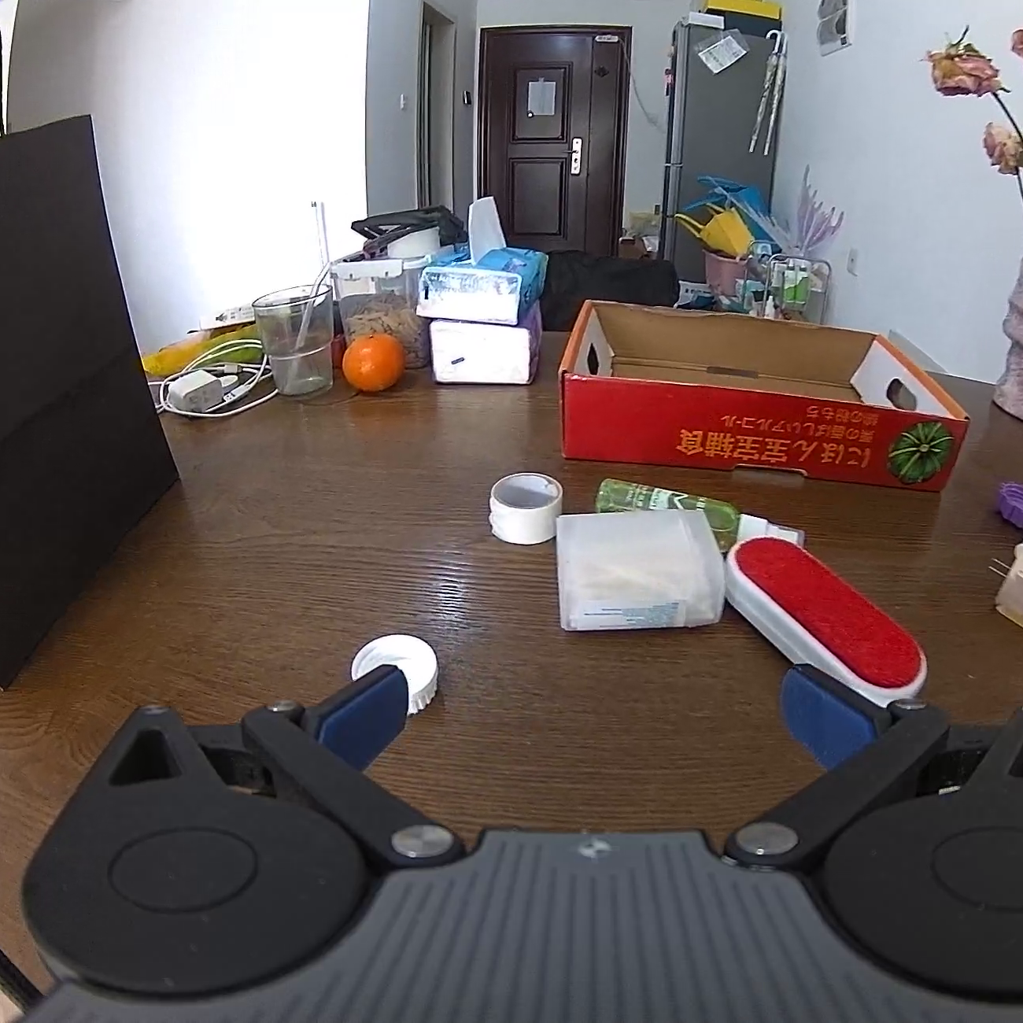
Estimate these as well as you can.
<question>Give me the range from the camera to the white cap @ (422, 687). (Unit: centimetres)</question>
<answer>I'd say 25.1cm.</answer>
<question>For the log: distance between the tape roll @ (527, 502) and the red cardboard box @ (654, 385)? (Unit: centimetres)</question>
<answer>Roughly 12.0cm.</answer>
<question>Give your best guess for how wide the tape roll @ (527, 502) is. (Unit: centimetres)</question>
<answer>4.4cm, roughly.</answer>
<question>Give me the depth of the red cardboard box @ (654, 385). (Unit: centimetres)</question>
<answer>Estimated at 40.2cm.</answer>
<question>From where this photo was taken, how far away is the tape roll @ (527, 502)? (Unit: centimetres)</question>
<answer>Its depth is about 38.4cm.</answer>
